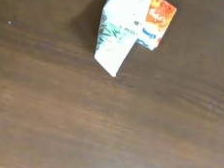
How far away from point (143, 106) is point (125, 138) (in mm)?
58

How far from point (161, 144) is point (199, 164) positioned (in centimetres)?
7.3

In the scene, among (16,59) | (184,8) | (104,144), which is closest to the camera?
(16,59)

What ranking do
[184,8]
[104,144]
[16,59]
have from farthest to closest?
1. [184,8]
2. [104,144]
3. [16,59]

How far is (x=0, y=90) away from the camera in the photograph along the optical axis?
450 mm

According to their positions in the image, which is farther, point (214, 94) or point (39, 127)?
point (214, 94)

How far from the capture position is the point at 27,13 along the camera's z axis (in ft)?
1.534

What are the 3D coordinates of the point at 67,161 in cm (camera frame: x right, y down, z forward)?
(-6.7, 11.4, 47.6)

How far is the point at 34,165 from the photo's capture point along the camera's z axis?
0.462 metres

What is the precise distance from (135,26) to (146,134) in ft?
0.553

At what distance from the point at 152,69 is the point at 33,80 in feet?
0.629

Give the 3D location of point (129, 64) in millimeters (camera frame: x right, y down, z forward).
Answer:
(26, -32, 514)

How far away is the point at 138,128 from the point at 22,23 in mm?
242

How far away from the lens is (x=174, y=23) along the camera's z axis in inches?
21.41

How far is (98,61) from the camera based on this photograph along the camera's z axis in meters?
0.496

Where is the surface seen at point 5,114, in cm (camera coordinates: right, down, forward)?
(-15.4, 4.4, 45.1)

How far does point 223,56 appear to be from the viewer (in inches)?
22.39

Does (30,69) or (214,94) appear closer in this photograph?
(30,69)

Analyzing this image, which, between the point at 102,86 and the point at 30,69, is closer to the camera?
the point at 30,69

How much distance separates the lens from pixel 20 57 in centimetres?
46.1

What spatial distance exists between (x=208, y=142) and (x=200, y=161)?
0.113ft

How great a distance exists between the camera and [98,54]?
18.43 inches

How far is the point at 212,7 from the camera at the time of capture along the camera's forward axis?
0.569m
